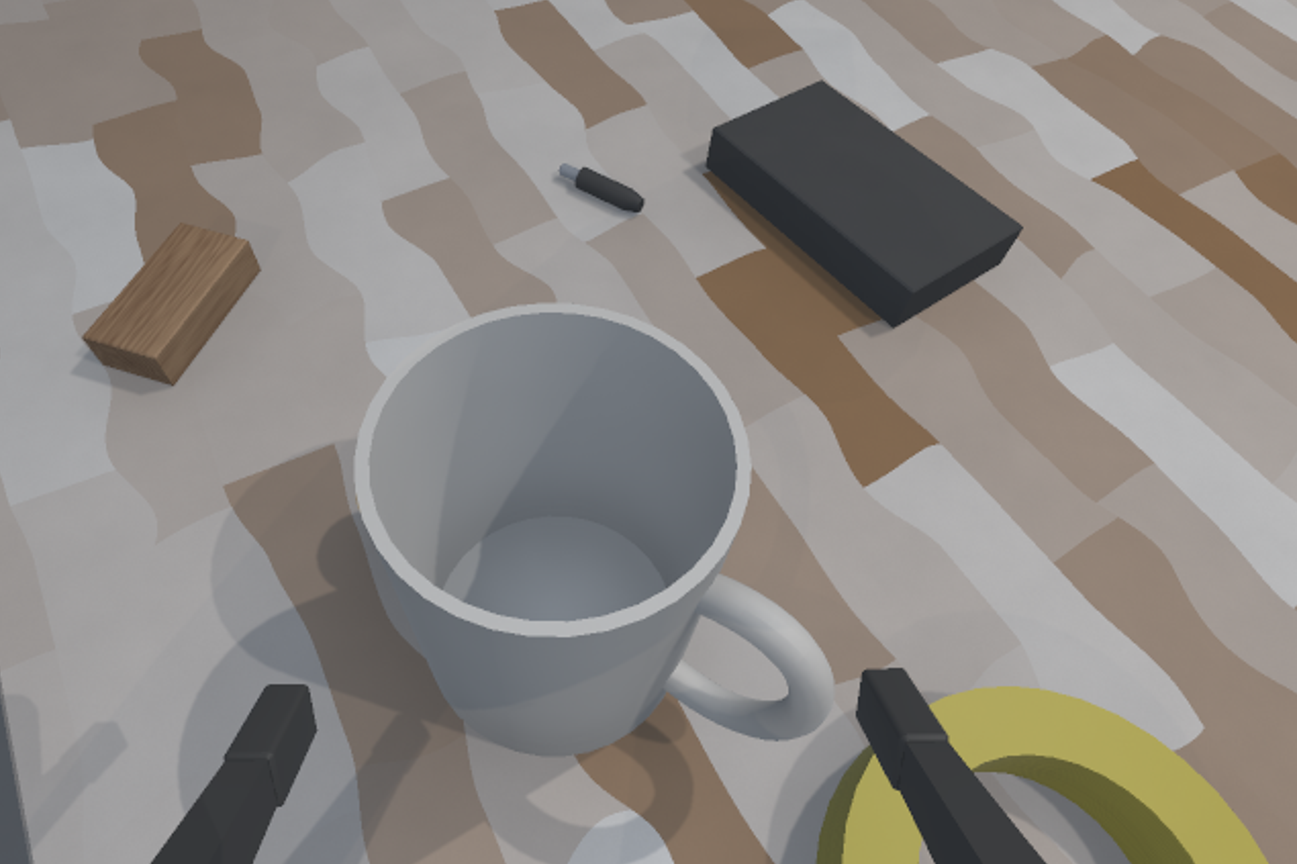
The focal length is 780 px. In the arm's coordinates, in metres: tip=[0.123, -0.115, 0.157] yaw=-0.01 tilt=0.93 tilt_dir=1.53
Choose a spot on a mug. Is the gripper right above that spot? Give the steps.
Mug: at (570, 523)
Where the gripper would land, going straight down: (571, 827)
Offset right in the image: about 0.002 m
Offset up in the image: about 0.096 m
Image right, in the arm's axes = (cos(yaw), sin(yaw)) = (cos(-0.01), sin(-0.01)) = (1.000, -0.010)
Image up, in the arm's axes = (-sin(yaw), cos(yaw)) = (0.010, 1.000)
Move = offset right * image right + offset up * image up = 0.002 * (1.000, -0.010) + 0.096 * (0.010, 1.000) = (0.003, 0.096) m
New position = tip + move = (0.123, -0.115) + (0.003, 0.096) = (0.126, -0.019) m
Distance to move = sqrt(0.003^2 + 0.096^2) = 0.096 m
Lined up (within 0.02 m)? 0.096 >= 0.02, so no
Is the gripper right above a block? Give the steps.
Block: at (174, 303)
Where the gripper would land, going straight down: (571, 827)
Offset right in the image: about -0.147 m
Offset up in the image: about 0.185 m
Image right, in the arm's axes = (cos(yaw), sin(yaw)) = (cos(-0.01), sin(-0.01)) = (1.000, -0.010)
Image up, in the arm's axes = (-sin(yaw), cos(yaw)) = (0.010, 1.000)
Move = offset right * image right + offset up * image up = -0.147 * (1.000, -0.010) + 0.185 * (0.010, 1.000) = (-0.145, 0.186) m
New position = tip + move = (0.123, -0.115) + (-0.145, 0.186) = (-0.022, 0.071) m
Distance to move = sqrt((-0.145)^2 + 0.186^2) = 0.236 m
Lined up (within 0.02 m)? 0.236 >= 0.02, so no
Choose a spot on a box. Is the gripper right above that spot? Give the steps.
Box: at (860, 201)
Where the gripper would land, going straight down: (571, 827)
Offset right in the image: about 0.127 m
Offset up in the image: about 0.241 m
Image right, in the arm's axes = (cos(yaw), sin(yaw)) = (cos(-0.01), sin(-0.01)) = (1.000, -0.010)
Image up, in the arm's axes = (-sin(yaw), cos(yaw)) = (0.010, 1.000)
Move = offset right * image right + offset up * image up = 0.127 * (1.000, -0.010) + 0.241 * (0.010, 1.000) = (0.129, 0.240) m
New position = tip + move = (0.123, -0.115) + (0.129, 0.240) = (0.252, 0.125) m
Distance to move = sqrt(0.129^2 + 0.240^2) = 0.272 m
Lined up (within 0.02 m)? 0.272 >= 0.02, so no
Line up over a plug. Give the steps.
Plug: at (603, 188)
Where the gripper would land, going straight down: (571, 827)
Offset right in the image: about 0.018 m
Offset up in the image: about 0.264 m
Image right, in the arm's axes = (cos(yaw), sin(yaw)) = (cos(-0.01), sin(-0.01)) = (1.000, -0.010)
Image up, in the arm's axes = (-sin(yaw), cos(yaw)) = (0.010, 1.000)
Move = offset right * image right + offset up * image up = 0.018 * (1.000, -0.010) + 0.264 * (0.010, 1.000) = (0.021, 0.264) m
New position = tip + move = (0.123, -0.115) + (0.021, 0.264) = (0.144, 0.149) m
Distance to move = sqrt(0.021^2 + 0.264^2) = 0.265 m
Lined up before moving (within 0.02 m)? 0.265 >= 0.02, so no
